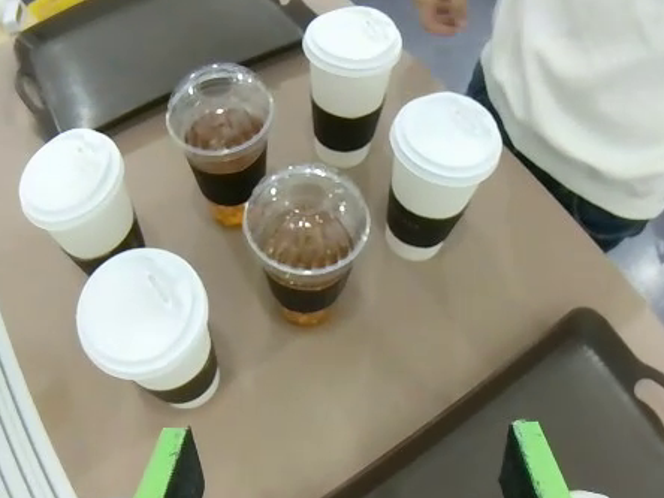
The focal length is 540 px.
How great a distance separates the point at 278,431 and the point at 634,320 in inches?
15.40

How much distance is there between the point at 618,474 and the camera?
438 millimetres

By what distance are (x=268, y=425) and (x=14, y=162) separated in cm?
45.0

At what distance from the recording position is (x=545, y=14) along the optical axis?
1.762 ft

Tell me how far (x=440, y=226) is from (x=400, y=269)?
0.250 ft

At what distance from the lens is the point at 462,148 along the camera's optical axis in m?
0.406

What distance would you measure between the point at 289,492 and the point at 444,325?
215 millimetres

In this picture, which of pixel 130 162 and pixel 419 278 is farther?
pixel 130 162

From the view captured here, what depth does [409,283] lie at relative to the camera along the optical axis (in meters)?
0.531

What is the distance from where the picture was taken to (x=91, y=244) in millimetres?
409

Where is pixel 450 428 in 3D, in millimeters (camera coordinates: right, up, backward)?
(105, -159, -454)

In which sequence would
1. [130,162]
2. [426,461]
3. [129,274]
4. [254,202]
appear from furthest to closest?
1. [130,162]
2. [426,461]
3. [254,202]
4. [129,274]

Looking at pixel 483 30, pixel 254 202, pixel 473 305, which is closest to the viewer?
pixel 254 202

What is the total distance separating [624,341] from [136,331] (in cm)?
44.6

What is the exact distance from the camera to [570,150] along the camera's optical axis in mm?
581

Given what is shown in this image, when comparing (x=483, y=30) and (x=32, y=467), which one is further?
(x=483, y=30)

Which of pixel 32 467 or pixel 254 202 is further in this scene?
pixel 32 467

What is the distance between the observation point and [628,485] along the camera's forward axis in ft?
1.420

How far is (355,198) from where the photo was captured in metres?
0.383

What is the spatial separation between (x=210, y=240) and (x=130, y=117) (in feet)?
0.666

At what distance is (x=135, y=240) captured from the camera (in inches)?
18.34

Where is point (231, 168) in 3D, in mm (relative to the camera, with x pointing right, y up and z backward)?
(-84, 68, -445)

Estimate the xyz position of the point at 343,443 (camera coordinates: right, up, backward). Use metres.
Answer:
(0.009, -0.169, -0.452)
